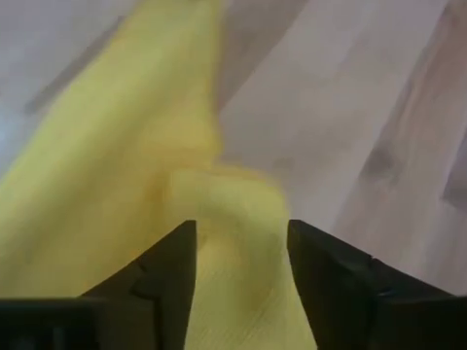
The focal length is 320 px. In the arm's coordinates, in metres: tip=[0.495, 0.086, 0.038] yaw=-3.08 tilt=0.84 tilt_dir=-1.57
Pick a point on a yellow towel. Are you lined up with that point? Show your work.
Yellow towel: at (117, 174)
Going straight down, the gripper lands at: (228, 258)
Error right in the picture ≈ -0.057 m
Error up in the picture ≈ 0.043 m
Picture right, in the arm's axes = (cos(yaw), sin(yaw)) = (cos(-3.08), sin(-3.08)) = (-0.998, -0.062)
Picture up, in the arm's axes = (-sin(yaw), cos(yaw)) = (0.062, -0.998)
Move = error right * picture right + error up * picture up = -0.057 * (-0.998, -0.062) + 0.043 * (0.062, -0.998) = (0.060, -0.039) m
New position = tip + move = (0.495, 0.086) + (0.060, -0.039) = (0.555, 0.047) m
Length of the move = sqrt(0.060^2 + (-0.039)^2) = 0.072 m
Lined up (within 0.02 m)? 0.072 >= 0.02, so no
